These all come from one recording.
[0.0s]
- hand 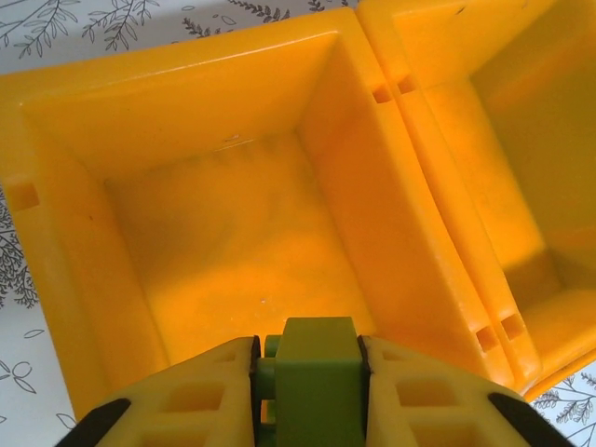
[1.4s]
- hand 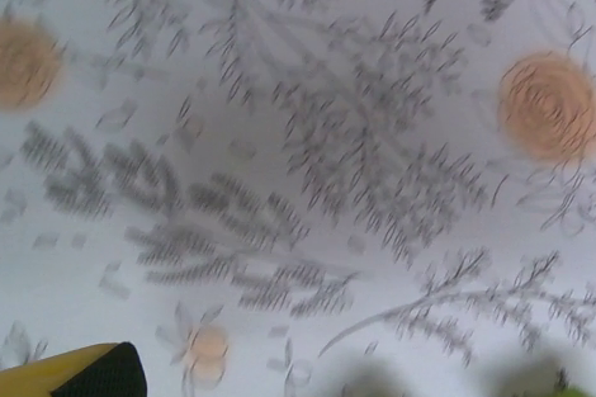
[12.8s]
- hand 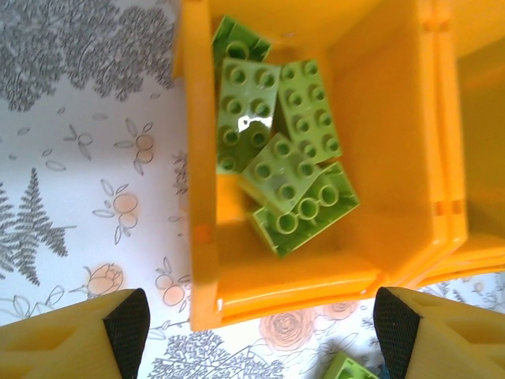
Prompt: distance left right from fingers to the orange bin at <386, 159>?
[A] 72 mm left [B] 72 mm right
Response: B

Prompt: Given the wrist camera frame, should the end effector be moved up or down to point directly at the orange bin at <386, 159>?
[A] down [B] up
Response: B

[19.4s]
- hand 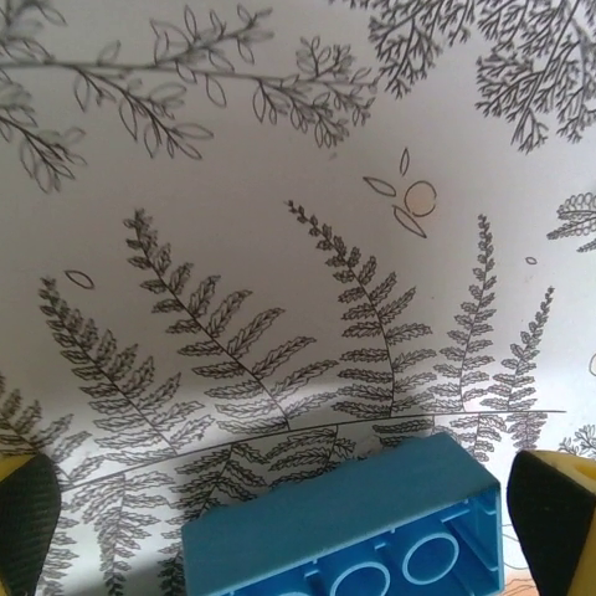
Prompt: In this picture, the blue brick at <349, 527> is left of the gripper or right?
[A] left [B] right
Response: B

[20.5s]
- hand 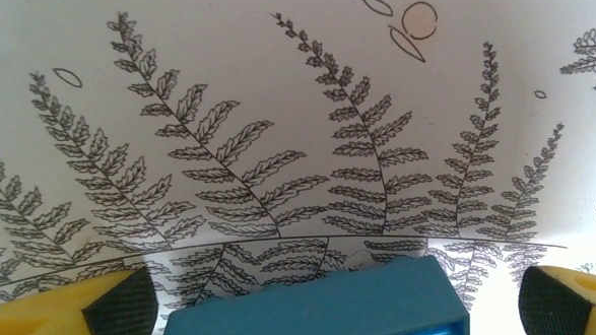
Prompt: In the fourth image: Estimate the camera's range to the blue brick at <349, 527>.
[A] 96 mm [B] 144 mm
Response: A

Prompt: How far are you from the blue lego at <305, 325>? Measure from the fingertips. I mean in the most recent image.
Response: 13 mm

